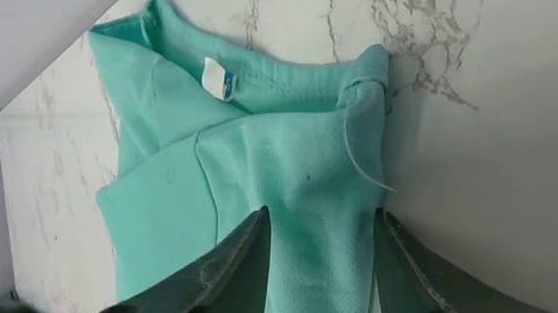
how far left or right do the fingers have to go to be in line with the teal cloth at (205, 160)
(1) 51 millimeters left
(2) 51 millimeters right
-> (1) 51 millimeters left
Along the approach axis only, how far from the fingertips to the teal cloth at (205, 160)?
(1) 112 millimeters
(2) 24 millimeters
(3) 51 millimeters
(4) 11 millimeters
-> (3) 51 millimeters
